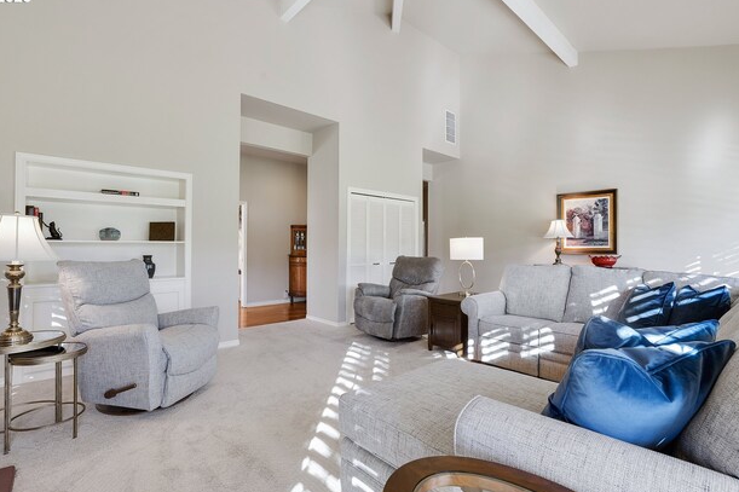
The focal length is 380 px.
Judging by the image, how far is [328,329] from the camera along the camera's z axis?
4.95 metres

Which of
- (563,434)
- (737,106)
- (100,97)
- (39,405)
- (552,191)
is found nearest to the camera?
(563,434)

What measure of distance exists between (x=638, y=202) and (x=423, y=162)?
3.49 meters

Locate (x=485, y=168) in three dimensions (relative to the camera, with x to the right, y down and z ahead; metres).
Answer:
(2.06, -1.38, 6.83)

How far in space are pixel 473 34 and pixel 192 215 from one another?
5189 millimetres

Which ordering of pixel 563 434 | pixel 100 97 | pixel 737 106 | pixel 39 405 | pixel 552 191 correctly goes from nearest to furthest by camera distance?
pixel 563 434
pixel 39 405
pixel 100 97
pixel 737 106
pixel 552 191

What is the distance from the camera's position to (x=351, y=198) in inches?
211

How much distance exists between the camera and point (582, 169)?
5.75 m

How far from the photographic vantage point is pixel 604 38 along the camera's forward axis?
16.9ft

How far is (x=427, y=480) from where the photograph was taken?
0.82m

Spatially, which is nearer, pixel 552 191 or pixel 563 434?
pixel 563 434

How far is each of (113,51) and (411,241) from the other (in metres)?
4.55

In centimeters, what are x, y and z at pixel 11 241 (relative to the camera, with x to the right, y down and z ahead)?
(-201, -3, 211)

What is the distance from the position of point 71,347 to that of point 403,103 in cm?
535

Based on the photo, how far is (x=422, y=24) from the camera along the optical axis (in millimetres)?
6143

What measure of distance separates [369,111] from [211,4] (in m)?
2.39

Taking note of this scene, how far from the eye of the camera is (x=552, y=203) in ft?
19.9

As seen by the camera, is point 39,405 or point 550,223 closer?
point 39,405

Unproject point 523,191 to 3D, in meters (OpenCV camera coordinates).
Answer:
(2.53, -0.90, 6.35)

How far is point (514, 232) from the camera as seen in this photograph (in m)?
6.41

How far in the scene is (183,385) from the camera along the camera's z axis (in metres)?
2.53

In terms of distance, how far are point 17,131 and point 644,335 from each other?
4.26 meters

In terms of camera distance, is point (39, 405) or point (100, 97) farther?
point (100, 97)
